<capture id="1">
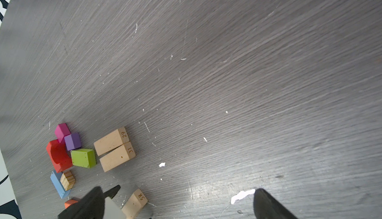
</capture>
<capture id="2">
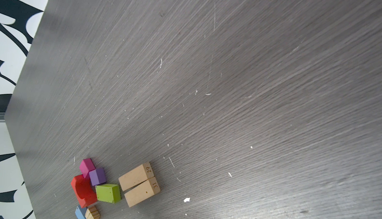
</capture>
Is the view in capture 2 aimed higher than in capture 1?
Yes
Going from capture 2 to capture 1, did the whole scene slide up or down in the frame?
Up
